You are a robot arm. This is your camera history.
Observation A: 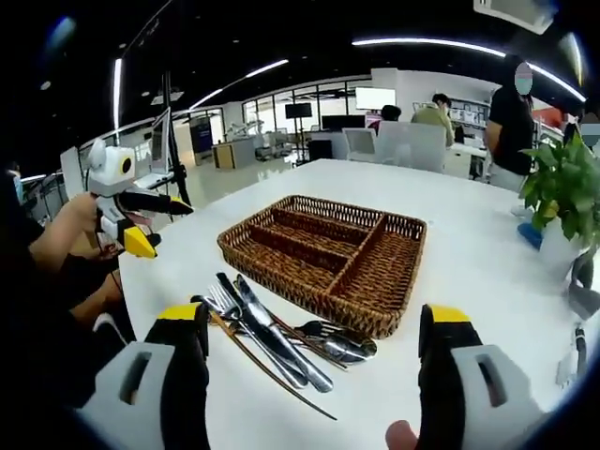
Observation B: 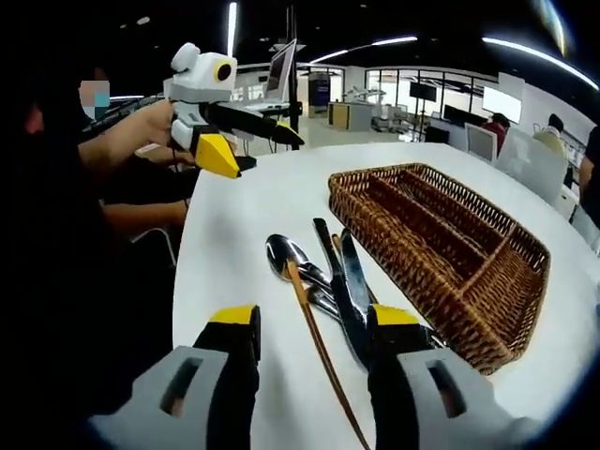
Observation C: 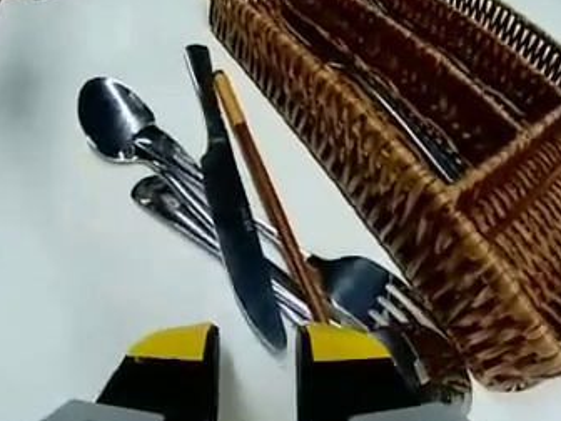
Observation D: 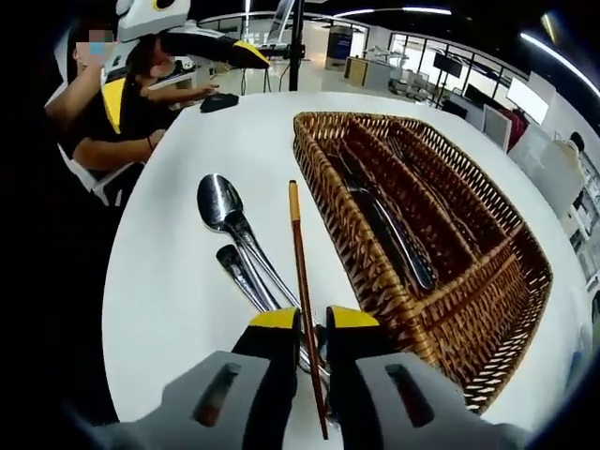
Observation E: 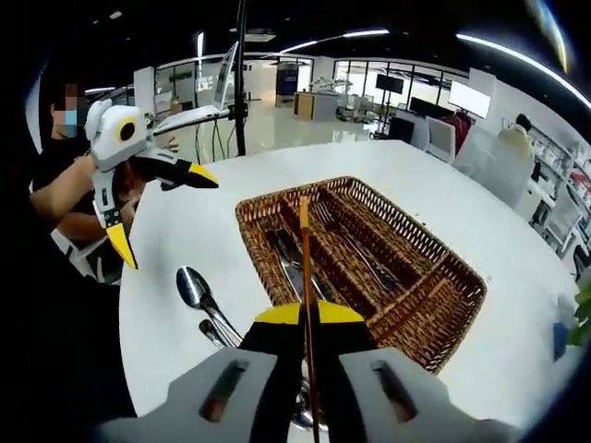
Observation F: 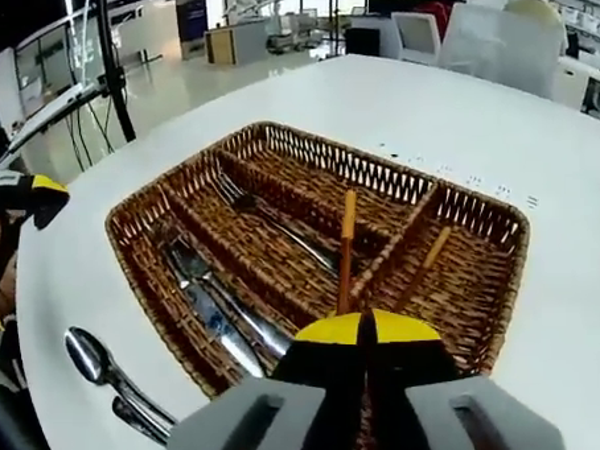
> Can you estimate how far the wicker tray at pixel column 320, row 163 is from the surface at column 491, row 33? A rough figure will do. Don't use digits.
Ninety-one centimetres.
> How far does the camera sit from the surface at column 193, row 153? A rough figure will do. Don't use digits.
Forty-four centimetres.
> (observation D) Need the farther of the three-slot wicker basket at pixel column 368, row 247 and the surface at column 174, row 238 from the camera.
The surface at column 174, row 238.
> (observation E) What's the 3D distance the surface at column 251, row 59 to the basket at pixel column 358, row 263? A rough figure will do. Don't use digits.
Six hundred fifty centimetres.
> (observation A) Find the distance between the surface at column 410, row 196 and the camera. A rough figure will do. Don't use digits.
Sixty centimetres.
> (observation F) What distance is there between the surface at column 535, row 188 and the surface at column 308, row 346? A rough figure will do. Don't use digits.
Thirty-seven centimetres.
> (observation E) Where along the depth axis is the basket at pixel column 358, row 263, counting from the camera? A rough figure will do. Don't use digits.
Twenty-eight centimetres.
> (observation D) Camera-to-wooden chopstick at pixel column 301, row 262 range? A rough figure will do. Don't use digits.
Sixteen centimetres.
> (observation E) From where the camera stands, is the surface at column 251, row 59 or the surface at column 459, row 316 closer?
The surface at column 459, row 316.
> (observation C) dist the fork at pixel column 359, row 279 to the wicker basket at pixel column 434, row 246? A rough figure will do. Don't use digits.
Three centimetres.
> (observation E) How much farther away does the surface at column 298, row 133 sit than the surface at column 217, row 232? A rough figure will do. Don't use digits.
Three hundred eighteen centimetres.
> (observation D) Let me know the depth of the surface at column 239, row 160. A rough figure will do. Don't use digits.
Twenty-five centimetres.
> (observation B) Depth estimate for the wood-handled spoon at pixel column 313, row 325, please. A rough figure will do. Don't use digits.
Sixteen centimetres.
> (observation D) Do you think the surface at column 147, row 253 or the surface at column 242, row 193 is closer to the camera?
The surface at column 147, row 253.
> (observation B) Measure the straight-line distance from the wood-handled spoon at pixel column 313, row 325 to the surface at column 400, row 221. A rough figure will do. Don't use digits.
Twenty-one centimetres.
